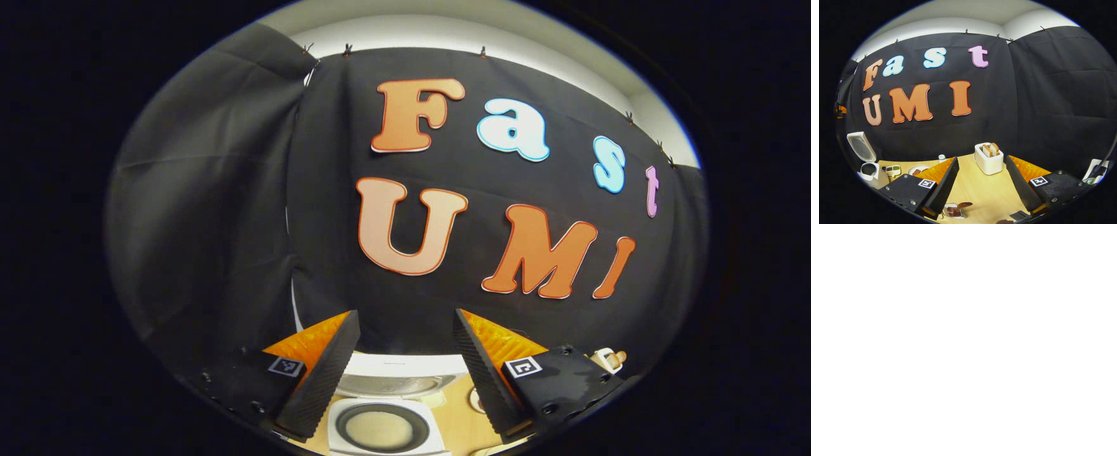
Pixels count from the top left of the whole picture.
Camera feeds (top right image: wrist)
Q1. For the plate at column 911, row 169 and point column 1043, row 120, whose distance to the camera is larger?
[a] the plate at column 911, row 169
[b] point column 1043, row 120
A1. b

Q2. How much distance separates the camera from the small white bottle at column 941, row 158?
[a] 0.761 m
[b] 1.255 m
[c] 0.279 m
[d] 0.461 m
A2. d

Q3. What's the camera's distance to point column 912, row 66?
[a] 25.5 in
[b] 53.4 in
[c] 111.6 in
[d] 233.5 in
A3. a

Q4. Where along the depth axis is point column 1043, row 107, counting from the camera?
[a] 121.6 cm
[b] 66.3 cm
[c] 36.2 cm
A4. b

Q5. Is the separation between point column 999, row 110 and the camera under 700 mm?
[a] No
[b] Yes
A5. a

